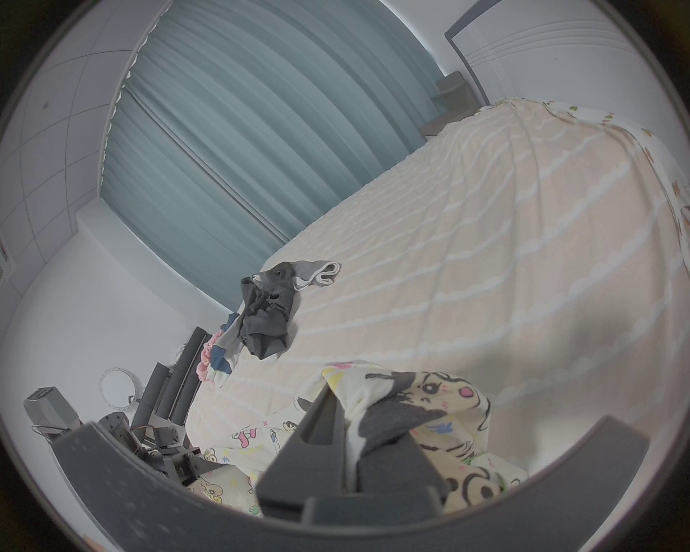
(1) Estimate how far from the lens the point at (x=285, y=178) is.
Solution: 128 centimeters.
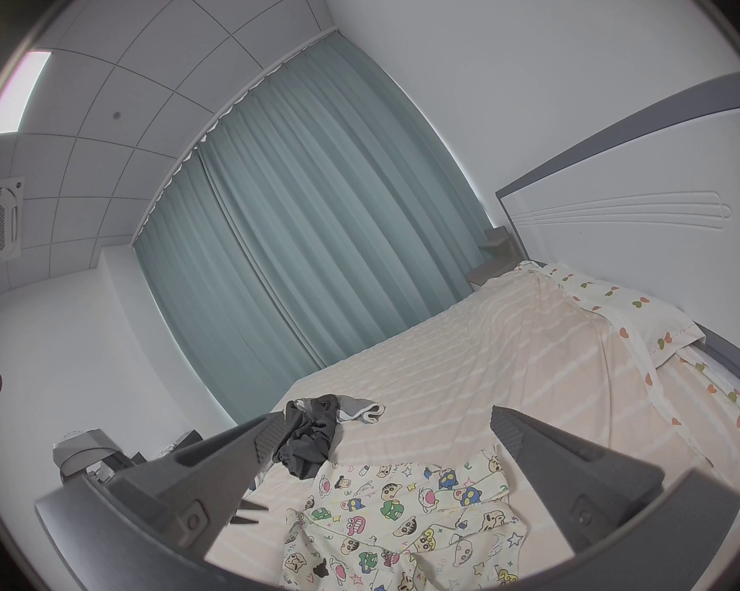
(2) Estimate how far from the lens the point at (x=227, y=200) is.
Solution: 166 centimeters.
